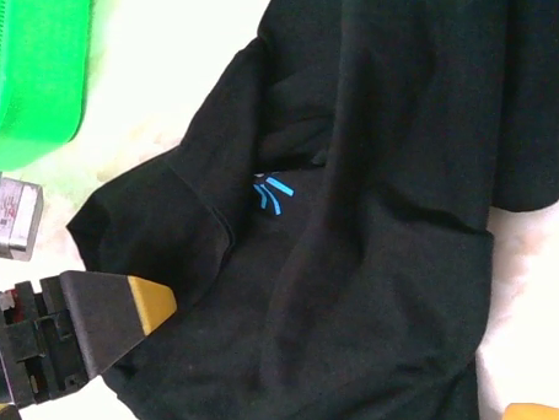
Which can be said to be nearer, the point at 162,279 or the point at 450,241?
the point at 450,241

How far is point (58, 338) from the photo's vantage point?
0.242 meters

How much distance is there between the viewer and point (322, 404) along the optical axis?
240mm

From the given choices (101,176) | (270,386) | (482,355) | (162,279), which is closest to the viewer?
(482,355)

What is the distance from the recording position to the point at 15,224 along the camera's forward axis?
270 mm

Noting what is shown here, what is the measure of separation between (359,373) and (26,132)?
42.8cm

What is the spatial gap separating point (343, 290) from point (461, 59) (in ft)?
0.387

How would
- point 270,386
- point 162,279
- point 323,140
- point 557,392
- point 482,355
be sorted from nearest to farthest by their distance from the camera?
1. point 557,392
2. point 482,355
3. point 270,386
4. point 323,140
5. point 162,279

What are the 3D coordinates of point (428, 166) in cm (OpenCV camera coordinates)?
(6.9, -2.0, 23.0)

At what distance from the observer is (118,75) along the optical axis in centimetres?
49.8

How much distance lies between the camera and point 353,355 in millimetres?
233

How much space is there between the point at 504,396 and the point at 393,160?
0.389ft

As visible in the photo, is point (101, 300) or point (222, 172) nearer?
point (101, 300)

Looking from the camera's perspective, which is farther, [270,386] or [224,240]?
[224,240]

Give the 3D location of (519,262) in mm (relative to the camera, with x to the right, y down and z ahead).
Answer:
(109, 24, 222)

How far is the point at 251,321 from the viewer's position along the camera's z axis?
30.1cm

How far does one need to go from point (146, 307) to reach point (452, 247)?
0.166 metres

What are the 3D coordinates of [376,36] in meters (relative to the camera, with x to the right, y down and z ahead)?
(0.045, -0.081, 0.234)

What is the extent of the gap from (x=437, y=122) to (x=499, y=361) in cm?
11.3

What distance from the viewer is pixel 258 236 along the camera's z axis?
0.298 metres

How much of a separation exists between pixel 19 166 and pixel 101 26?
0.207 metres

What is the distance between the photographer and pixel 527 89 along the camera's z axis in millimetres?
209

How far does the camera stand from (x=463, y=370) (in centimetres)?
21.7
